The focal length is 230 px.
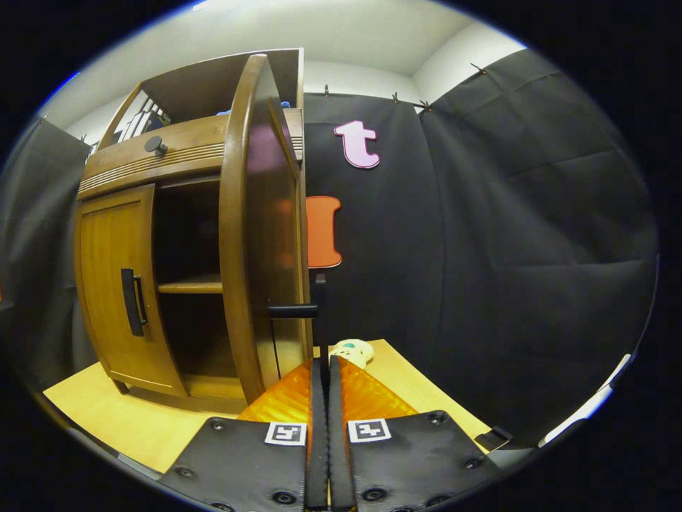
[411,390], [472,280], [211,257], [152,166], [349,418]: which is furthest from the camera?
[472,280]

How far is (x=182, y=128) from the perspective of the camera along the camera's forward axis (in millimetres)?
314

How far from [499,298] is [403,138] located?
0.989m

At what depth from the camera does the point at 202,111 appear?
659 mm

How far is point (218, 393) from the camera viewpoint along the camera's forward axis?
37.1cm

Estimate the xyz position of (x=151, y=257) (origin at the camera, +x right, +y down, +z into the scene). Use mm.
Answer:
(-345, 1, 311)

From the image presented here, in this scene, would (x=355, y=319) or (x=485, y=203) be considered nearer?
(x=485, y=203)

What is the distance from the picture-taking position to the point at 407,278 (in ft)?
3.433

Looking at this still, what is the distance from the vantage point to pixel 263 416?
67 millimetres

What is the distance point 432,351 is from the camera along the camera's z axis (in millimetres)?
1050

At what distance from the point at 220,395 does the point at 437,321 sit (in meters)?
1.023

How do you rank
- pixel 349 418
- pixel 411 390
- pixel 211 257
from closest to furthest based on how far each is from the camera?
1. pixel 349 418
2. pixel 411 390
3. pixel 211 257

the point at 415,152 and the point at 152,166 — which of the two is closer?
the point at 152,166

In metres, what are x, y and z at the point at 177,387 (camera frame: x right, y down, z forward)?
(-0.352, 0.334, 0.324)

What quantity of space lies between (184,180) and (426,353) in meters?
1.281

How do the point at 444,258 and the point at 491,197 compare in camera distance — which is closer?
the point at 491,197

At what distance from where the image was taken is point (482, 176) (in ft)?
2.584

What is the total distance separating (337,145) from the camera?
0.991 meters

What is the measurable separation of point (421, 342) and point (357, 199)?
0.865 metres

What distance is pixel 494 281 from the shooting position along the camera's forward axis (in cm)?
76.9

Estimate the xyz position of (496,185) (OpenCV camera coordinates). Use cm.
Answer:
(64.1, -32.2, 73.0)

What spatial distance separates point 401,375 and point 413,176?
0.993 metres

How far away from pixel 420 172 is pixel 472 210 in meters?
0.351
